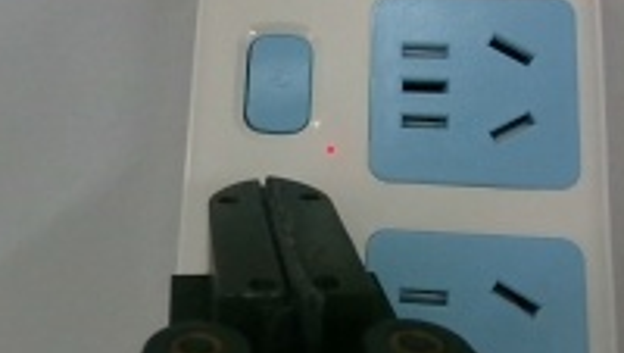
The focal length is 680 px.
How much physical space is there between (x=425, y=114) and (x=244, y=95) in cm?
3.2

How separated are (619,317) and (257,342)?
0.097 m

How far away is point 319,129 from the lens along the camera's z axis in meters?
0.122

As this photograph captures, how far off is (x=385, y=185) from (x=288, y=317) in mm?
47

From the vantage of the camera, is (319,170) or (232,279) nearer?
(232,279)

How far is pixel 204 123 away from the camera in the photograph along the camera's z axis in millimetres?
123

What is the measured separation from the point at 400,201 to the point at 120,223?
0.206ft

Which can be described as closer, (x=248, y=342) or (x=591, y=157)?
(x=248, y=342)

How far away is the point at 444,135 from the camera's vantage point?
0.121 m

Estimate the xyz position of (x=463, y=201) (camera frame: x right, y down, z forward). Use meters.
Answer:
(0.025, 0.004, 0.119)

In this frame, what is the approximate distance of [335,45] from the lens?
125mm

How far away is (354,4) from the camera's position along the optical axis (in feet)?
0.418

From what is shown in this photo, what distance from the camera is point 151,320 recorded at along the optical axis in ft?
0.459

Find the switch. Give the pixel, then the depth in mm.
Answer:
(276, 85), 124 mm

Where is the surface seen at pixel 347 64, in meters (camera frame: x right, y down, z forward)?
(0.006, -0.020, 0.125)

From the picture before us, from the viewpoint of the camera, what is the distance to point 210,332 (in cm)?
7.4

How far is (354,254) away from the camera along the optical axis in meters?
0.085

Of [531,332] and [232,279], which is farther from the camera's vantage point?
[531,332]
